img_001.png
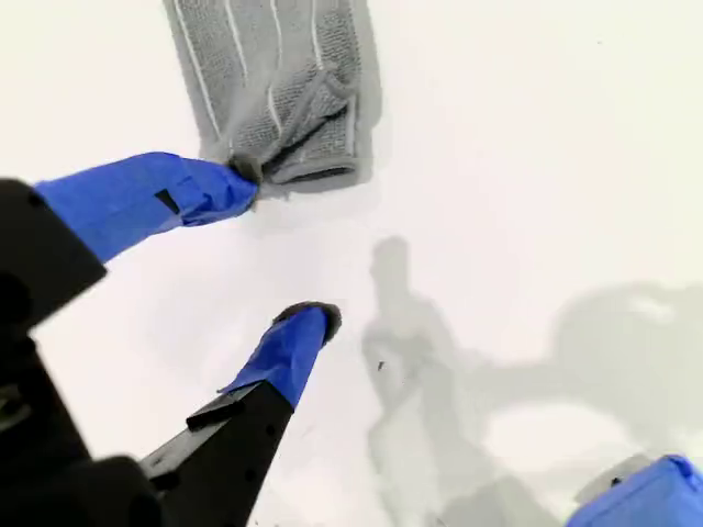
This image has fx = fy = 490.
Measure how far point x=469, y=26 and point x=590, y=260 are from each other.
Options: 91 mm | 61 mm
91 mm
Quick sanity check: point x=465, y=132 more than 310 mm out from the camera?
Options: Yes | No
No
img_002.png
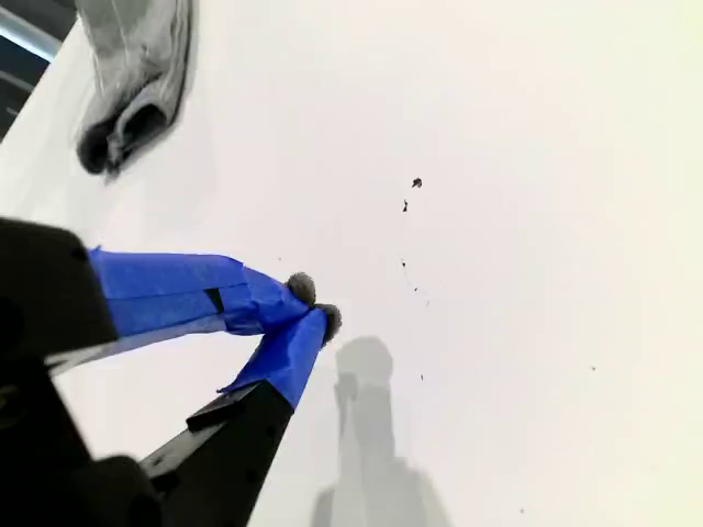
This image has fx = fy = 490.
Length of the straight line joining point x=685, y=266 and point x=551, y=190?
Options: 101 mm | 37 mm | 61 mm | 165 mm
37 mm
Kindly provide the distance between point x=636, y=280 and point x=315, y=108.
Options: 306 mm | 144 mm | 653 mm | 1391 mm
144 mm
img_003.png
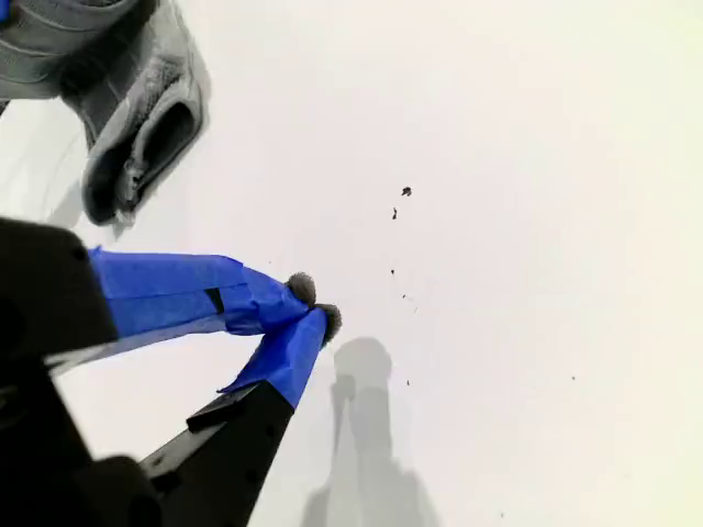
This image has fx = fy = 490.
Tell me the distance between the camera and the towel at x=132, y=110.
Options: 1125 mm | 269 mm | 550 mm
269 mm
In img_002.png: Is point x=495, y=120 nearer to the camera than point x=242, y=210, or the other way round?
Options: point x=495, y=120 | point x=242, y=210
point x=495, y=120
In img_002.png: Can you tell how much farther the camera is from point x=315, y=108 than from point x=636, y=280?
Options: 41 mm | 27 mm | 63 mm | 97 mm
97 mm
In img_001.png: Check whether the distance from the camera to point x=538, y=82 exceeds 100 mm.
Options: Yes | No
Yes
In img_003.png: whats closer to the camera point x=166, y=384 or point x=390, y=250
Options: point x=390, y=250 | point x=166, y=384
point x=390, y=250
